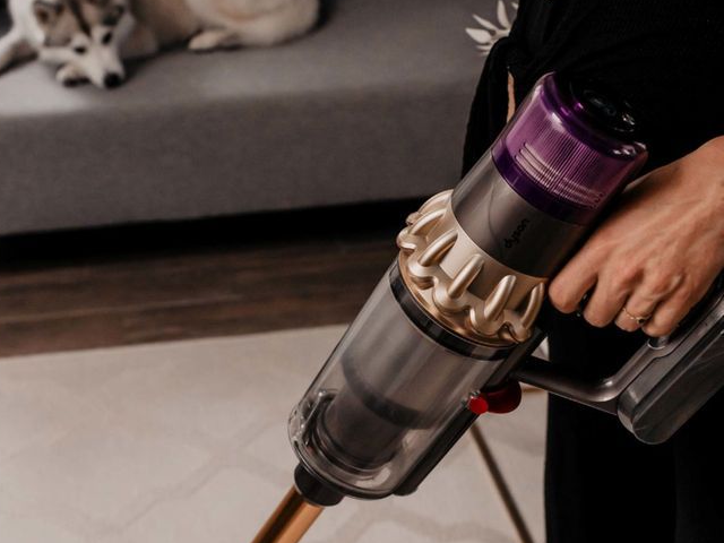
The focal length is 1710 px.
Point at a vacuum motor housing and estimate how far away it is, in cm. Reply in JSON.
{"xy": [465, 294], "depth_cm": 129.4}
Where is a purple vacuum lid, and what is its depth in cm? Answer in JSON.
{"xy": [569, 148], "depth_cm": 123.7}
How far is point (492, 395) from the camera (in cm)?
137.0
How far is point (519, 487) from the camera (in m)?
2.481
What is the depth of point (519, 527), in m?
2.385
